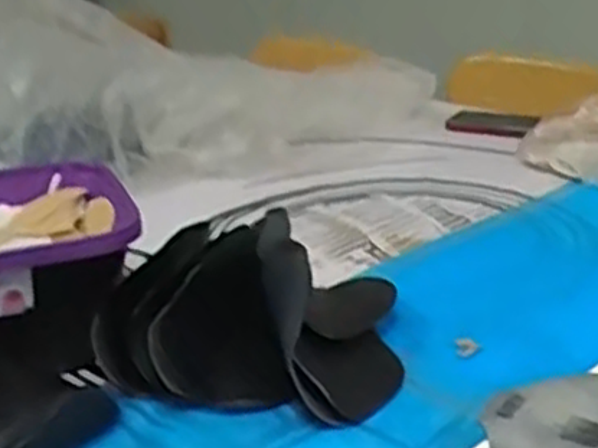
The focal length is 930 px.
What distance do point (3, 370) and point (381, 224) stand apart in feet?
1.56

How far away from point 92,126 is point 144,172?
8.8cm

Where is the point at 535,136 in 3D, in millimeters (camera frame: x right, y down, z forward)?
(314, -117, 1222)

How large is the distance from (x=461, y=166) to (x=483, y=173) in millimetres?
44

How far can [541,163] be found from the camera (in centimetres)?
113.2

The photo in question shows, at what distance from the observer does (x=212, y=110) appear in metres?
1.17

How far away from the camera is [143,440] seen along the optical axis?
1.929ft

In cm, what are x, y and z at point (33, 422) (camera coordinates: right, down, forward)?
(-14.5, 10.9, 51.8)

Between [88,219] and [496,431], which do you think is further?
[88,219]

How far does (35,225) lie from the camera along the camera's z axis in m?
0.72

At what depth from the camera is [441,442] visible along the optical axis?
0.58 meters

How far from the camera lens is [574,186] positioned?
3.448ft

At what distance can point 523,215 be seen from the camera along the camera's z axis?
98.6 centimetres

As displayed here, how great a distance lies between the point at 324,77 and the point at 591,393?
0.80 metres

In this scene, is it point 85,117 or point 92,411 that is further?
point 85,117

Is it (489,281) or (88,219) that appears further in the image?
(489,281)

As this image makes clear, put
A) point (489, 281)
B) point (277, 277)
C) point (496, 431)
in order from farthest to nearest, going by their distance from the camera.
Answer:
point (489, 281), point (277, 277), point (496, 431)

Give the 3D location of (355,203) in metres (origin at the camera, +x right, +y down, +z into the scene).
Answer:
(0.062, -0.022, 1.028)

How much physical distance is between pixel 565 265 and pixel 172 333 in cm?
40.0

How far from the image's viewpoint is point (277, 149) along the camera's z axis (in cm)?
118.5

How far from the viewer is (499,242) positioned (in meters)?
0.91

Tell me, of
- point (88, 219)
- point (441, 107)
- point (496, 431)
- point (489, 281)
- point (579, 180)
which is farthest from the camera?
point (441, 107)

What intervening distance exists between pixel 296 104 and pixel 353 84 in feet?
0.37
